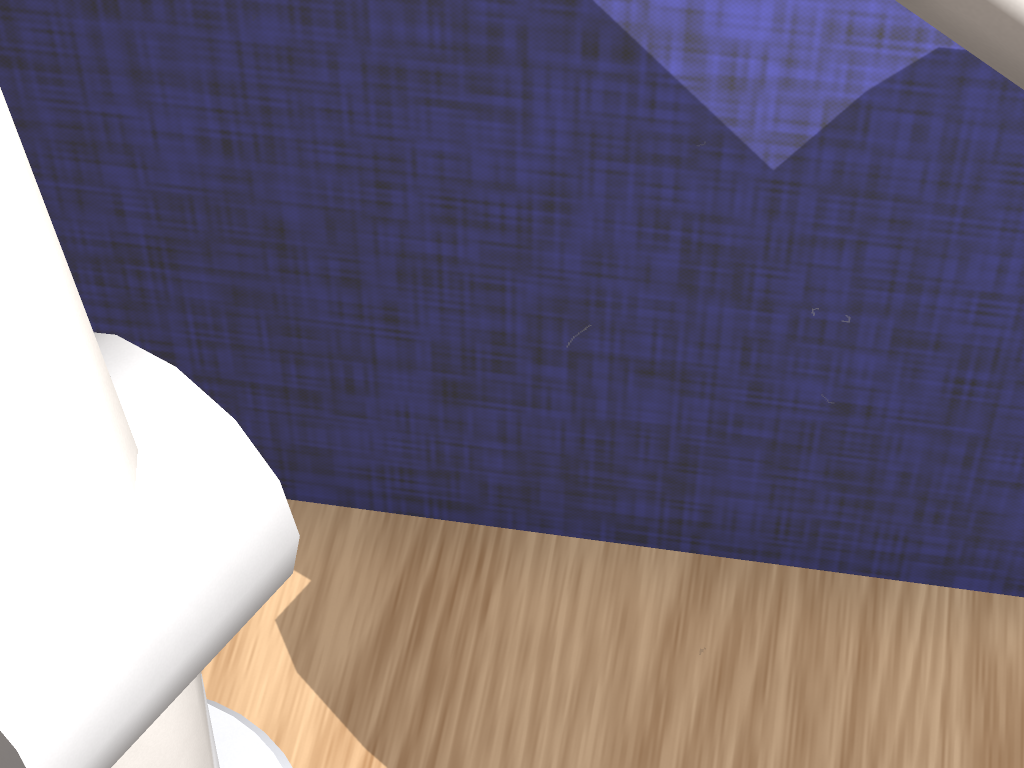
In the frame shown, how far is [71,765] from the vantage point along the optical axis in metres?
0.595

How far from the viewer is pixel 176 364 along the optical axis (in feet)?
2.794

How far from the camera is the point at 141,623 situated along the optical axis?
60.3cm

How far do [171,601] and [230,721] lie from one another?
7.45 inches

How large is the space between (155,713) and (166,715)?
26mm

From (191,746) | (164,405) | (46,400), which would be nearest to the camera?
(46,400)

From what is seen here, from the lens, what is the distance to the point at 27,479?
56.8 centimetres

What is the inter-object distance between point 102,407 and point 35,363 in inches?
1.44

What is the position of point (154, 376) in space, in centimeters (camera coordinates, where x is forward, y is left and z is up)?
(62.8, 10.4, 0.2)

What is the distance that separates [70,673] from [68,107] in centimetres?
24.7

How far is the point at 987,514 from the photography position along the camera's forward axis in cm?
83.6

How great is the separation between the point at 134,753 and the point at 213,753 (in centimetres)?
7.0

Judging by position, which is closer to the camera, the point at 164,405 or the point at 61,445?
the point at 61,445

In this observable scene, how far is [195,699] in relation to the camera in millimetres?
677

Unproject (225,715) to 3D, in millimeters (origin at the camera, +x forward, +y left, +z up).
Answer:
(792, 105, -122)

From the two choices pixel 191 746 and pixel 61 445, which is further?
pixel 191 746

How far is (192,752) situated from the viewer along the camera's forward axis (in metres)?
0.687

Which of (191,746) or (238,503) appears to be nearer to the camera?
(238,503)

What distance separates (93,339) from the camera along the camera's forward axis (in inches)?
23.01

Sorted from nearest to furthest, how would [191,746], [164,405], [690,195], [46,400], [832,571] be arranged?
1. [46,400]
2. [164,405]
3. [191,746]
4. [690,195]
5. [832,571]

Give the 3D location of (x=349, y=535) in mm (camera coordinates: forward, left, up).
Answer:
(892, 67, -63)

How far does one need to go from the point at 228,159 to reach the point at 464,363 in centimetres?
12.4

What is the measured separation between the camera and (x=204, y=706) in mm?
701
